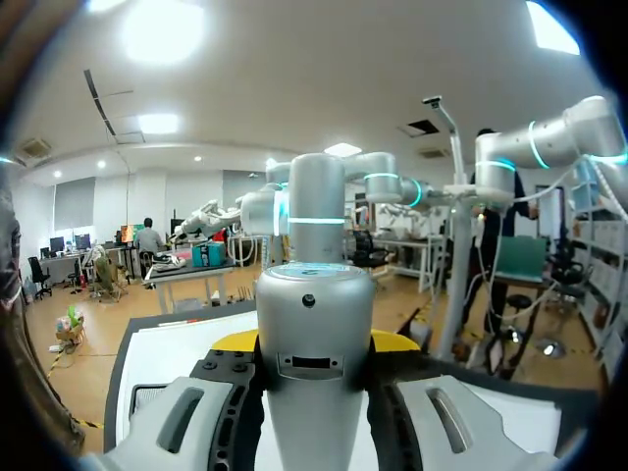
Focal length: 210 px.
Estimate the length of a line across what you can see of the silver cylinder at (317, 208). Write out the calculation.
True span ≈ 8.9 cm
Edge pixels: (289, 208), (342, 208)
Apparent span = 342 − 289 = 53 px
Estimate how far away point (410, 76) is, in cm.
152.1
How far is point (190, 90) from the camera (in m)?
1.57
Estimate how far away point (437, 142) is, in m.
3.17
